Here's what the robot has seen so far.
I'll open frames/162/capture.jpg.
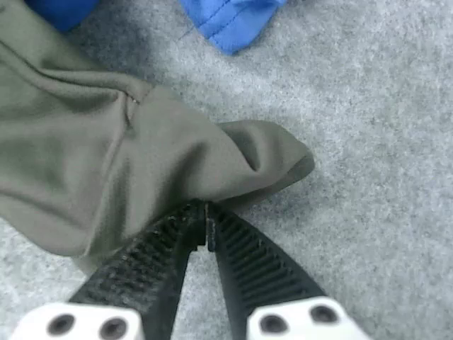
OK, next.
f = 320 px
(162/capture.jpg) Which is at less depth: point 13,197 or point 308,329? It looks like point 308,329 is nearer.
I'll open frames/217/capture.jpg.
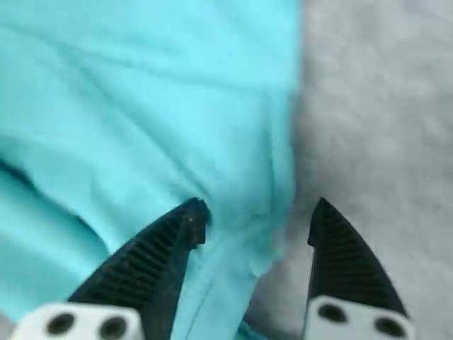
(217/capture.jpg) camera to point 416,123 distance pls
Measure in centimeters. About 10.2 cm.
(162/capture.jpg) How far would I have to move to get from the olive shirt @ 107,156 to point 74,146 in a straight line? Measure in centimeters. Straight line: 1.4 cm.
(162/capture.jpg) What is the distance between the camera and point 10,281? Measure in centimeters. It's about 13.5 cm away.
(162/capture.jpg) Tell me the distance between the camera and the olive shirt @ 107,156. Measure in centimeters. Its depth is about 12.7 cm.
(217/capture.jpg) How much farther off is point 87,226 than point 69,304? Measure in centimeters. Around 6.4 cm, I think.
